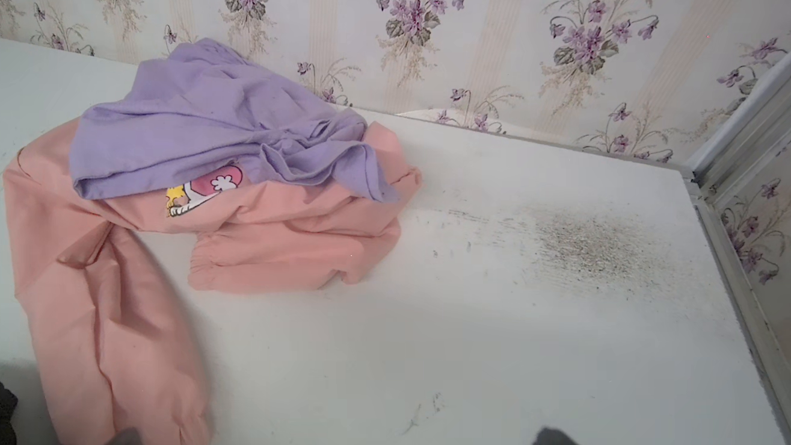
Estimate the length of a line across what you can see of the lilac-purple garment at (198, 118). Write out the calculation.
Real size ≈ 29.3 cm
Endpoints: (81, 118), (363, 120)
Size in the image = √((363 − 81)² + (120 − 118)²) = 282 px
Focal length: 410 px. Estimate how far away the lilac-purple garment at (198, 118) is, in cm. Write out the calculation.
Depth = focal length × real size / size in the image = 410 × 29.3 / 282 = 42.6 cm
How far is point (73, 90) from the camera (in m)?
0.600
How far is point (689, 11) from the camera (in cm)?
45.0
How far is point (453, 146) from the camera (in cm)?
54.4
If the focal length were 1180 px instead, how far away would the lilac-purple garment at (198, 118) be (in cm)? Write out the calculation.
Depth = focal length × real size / size in the image = 1180 × 29.3 / 282 = 122.6 cm
